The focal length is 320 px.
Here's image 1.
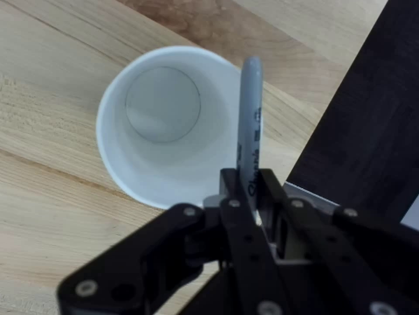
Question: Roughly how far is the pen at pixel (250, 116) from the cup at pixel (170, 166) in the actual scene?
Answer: It's about 9.5 cm.

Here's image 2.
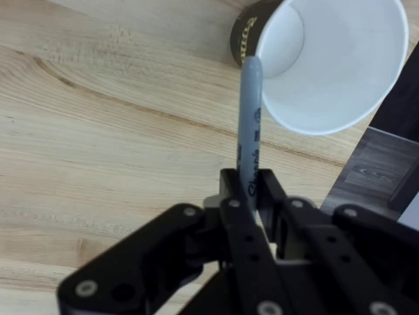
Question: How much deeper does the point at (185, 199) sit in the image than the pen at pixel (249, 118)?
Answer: I'd say 17.4 cm.

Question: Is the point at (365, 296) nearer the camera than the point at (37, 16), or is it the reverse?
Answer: It looks like the point at (365, 296) is nearer.

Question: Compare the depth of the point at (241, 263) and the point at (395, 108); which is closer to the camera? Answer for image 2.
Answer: The nearer one is the point at (241, 263).

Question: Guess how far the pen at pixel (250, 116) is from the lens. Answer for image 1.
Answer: I'd estimate 15.7 cm.

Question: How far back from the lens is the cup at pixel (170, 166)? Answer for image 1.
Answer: Its depth is about 23.4 cm.

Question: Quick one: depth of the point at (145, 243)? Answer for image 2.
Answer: Looks like 10.0 cm.

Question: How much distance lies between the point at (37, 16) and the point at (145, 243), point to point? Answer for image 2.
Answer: About 21.8 cm apart.

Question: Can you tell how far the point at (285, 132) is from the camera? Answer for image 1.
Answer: I'd say 30.6 cm.

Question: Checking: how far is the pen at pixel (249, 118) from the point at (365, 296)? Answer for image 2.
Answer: Somewhere around 9.9 cm.

